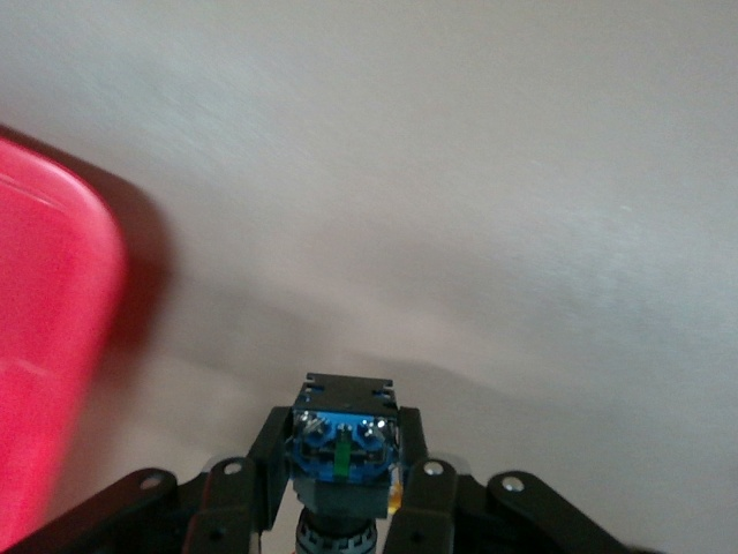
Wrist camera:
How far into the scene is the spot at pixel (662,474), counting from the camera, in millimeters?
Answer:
224 mm
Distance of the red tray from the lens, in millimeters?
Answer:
211 mm
